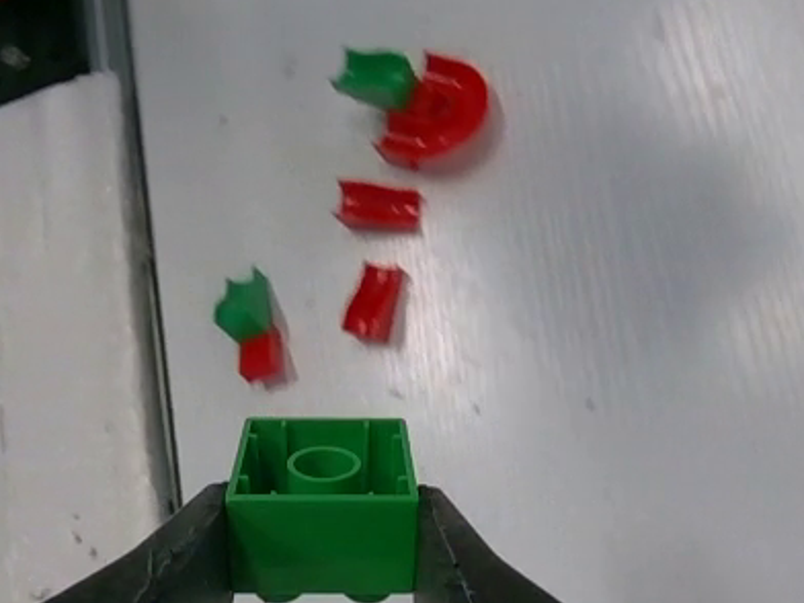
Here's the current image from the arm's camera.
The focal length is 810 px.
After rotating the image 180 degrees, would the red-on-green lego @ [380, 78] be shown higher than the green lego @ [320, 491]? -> No.
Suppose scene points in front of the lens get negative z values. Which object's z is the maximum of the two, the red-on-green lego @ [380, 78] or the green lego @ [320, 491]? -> The green lego.
